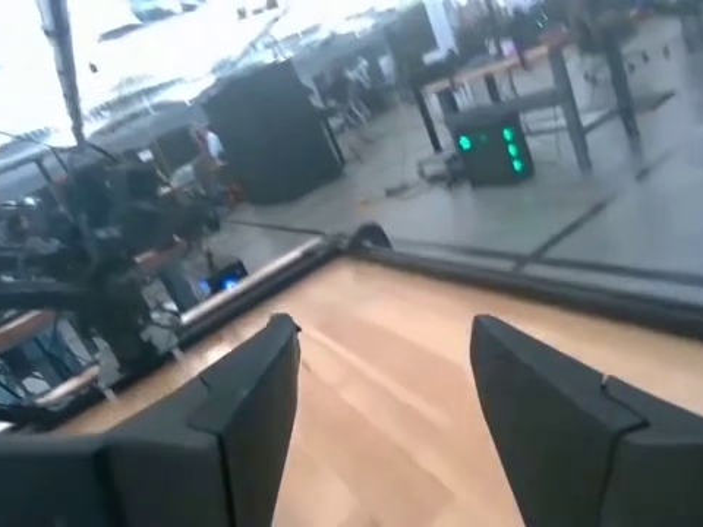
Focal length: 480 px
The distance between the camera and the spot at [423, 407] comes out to 0.38 meters.
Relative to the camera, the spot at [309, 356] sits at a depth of 0.54 meters.
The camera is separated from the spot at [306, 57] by 4.27 meters.
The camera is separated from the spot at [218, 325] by 0.77 meters.
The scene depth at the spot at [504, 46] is 3.53 meters.
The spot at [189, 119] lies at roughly 4.27 meters from the camera.
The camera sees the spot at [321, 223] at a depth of 4.47 meters.
